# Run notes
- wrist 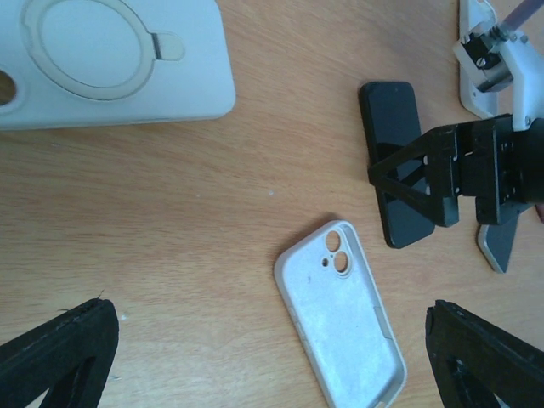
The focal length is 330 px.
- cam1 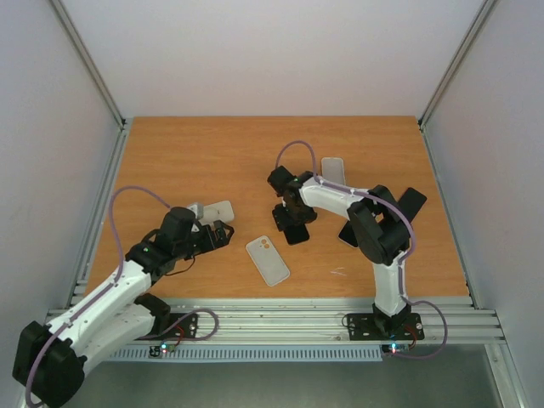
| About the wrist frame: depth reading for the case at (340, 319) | 24.8 cm |
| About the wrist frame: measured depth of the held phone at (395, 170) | 27.6 cm |
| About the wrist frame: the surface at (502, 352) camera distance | 6.5 cm |
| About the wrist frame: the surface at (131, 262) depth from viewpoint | 17.2 cm |
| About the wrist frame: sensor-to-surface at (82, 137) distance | 16.4 cm |
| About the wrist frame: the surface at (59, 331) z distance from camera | 7.3 cm |
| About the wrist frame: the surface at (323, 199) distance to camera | 25.1 cm |
